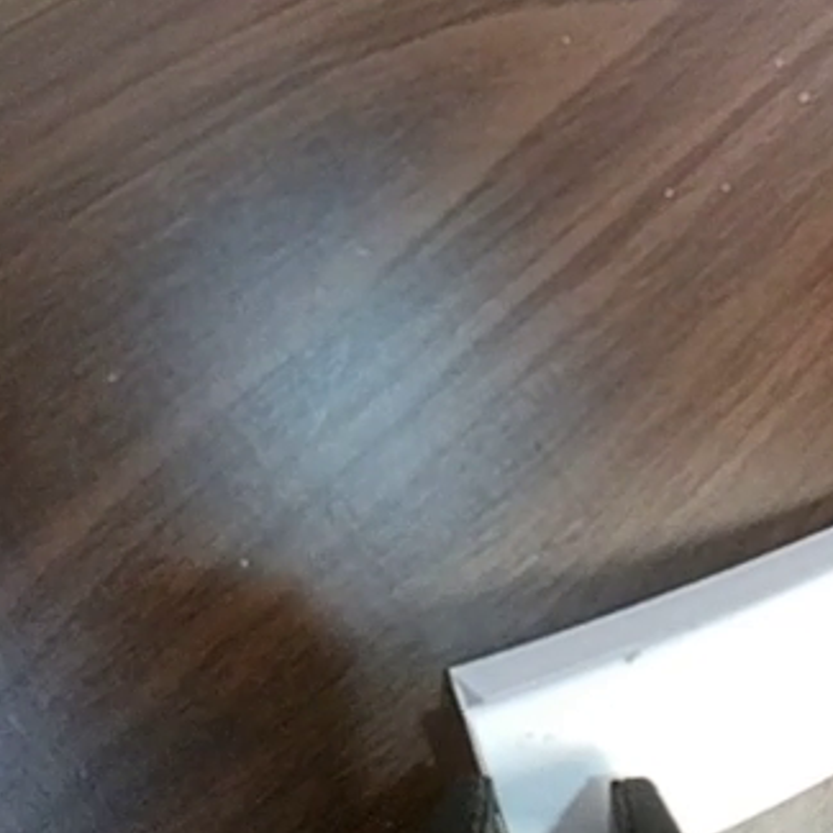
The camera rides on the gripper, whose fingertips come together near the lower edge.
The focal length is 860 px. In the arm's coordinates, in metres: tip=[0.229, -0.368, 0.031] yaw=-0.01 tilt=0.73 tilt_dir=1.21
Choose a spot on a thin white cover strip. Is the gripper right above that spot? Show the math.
Thin white cover strip: at (736, 688)
Spot straight below the gripper: (551, 812)
Error right in the picture ≈ 0.024 m
Error up in the picture ≈ 0.014 m
Picture right, in the arm's axes = (cos(yaw), sin(yaw)) = (cos(-0.01), sin(-0.01)) = (1.000, -0.010)
Picture up, in the arm's axes = (-sin(yaw), cos(yaw)) = (0.010, 1.000)
Move = error right × picture right + error up × picture up = 0.024 × (1.000, -0.010) + 0.014 × (0.010, 1.000) = (0.024, 0.014) m
Target = tip + move = (0.229, -0.368) + (0.024, 0.014) = (0.253, -0.354) m
Length of the move = √(0.024² + 0.014²) = 0.028 m
Lined up (within 0.02 m)? 0.028 ≥ 0.02, so no
